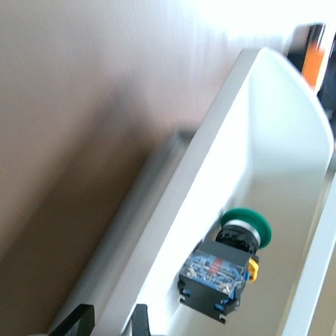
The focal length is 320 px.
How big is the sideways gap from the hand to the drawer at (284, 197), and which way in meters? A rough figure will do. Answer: Roughly 0.13 m to the right.
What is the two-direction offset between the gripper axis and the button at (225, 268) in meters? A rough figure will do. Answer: Move the gripper 0.07 m to the right and 0.02 m up.
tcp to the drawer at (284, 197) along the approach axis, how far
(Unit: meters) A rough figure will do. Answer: 0.10 m or so.
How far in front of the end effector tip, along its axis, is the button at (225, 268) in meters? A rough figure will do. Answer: 0.04 m along the approach axis.
